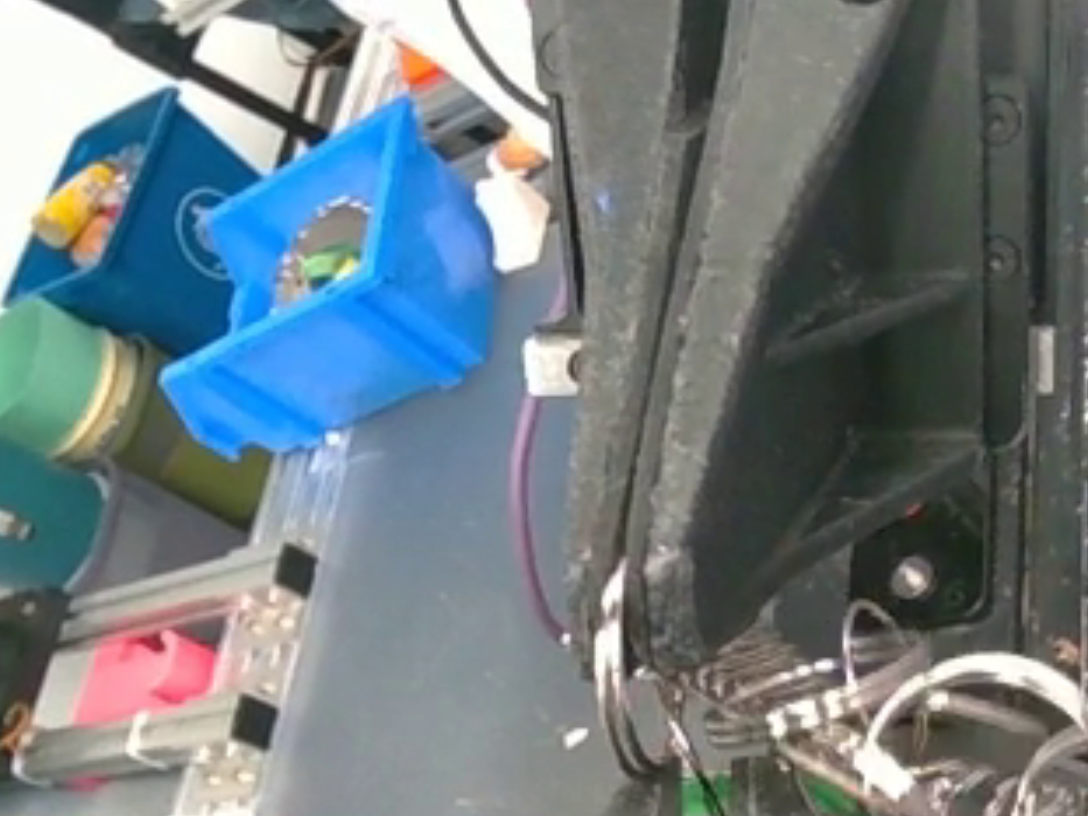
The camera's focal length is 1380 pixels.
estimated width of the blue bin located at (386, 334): 24.2 cm.
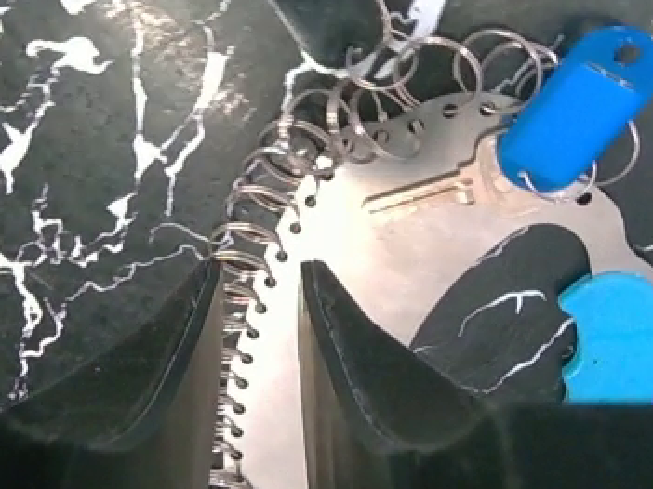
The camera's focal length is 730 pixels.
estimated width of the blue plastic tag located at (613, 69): 2.2 cm.
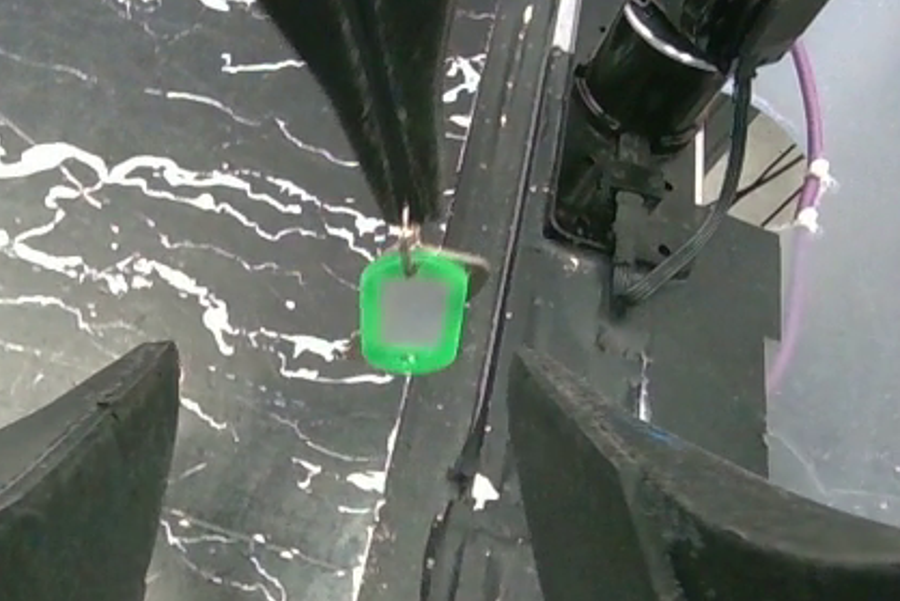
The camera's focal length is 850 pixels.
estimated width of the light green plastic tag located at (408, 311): 2.1 cm.
